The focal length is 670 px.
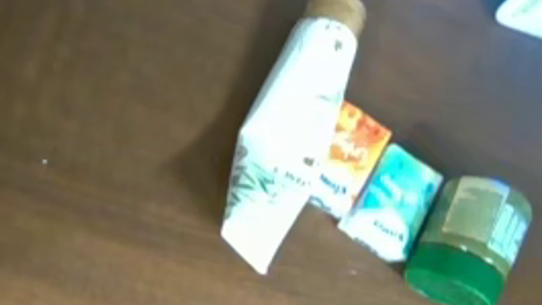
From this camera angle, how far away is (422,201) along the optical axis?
51.6cm

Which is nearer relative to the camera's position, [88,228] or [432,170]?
[88,228]

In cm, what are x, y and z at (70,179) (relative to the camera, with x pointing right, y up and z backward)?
(-14.3, -1.9, -46.1)

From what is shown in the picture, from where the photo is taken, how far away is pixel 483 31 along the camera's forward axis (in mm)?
611

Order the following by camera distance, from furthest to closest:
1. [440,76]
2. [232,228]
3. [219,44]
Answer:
[440,76]
[219,44]
[232,228]

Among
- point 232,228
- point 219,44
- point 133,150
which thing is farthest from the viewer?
point 219,44

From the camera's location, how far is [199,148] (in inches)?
19.65

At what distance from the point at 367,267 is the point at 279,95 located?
149mm

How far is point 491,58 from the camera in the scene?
60.7cm

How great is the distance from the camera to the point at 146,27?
509 mm

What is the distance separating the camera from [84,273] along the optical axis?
1.467ft

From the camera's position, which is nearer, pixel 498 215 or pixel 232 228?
pixel 232 228

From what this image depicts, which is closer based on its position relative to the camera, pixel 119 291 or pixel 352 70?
pixel 119 291

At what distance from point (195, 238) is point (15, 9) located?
0.696 ft

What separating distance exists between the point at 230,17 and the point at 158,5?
2.24 inches

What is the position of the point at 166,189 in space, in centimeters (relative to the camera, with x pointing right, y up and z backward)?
(-7.7, -2.7, -48.3)

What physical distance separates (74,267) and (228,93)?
17.6 cm

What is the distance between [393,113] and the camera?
56.2cm

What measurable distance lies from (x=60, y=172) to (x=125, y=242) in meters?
0.068

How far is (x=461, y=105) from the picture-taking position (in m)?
0.585

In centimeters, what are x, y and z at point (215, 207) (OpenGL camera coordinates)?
(-4.2, -4.1, -49.1)

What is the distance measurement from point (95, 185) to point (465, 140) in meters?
0.307

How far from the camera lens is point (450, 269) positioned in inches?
18.72
